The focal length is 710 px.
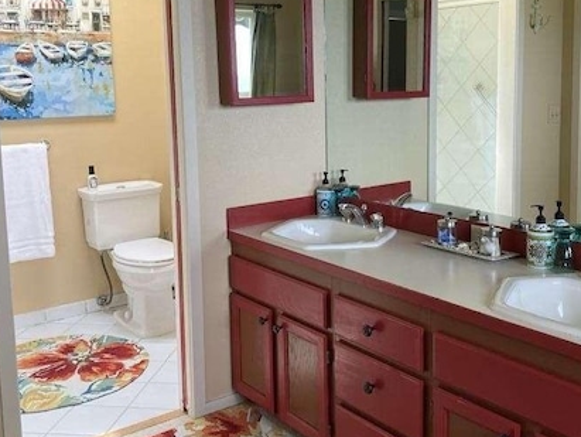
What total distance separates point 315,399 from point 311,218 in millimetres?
808

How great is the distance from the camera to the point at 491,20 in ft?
8.30

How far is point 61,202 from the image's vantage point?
13.4 ft

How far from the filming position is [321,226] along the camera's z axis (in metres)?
3.01

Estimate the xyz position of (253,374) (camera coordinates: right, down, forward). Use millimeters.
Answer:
(-148, 633, 2962)

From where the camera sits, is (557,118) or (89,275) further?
(89,275)

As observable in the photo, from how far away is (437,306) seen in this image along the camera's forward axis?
2.00 m

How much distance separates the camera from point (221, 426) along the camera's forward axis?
296 centimetres

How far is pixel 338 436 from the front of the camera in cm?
252

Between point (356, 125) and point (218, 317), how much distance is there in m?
1.02

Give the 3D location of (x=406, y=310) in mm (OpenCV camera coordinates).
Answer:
(349, 275, 2142)

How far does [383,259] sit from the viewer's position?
2416 mm

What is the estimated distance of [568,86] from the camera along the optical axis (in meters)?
2.25

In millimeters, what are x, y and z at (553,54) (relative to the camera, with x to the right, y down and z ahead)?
(871, -542, 2287)

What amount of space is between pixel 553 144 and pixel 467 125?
1.44 feet

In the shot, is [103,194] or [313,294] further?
[103,194]

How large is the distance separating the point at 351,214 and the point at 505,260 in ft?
2.69

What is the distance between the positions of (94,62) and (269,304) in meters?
2.02

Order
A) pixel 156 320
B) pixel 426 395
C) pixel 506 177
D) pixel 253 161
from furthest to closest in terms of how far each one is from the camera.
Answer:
pixel 156 320, pixel 253 161, pixel 506 177, pixel 426 395

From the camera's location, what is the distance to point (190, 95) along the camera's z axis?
278 centimetres

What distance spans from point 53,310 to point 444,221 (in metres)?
2.58

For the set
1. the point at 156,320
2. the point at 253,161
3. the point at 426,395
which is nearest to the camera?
the point at 426,395

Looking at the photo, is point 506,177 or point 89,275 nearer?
point 506,177
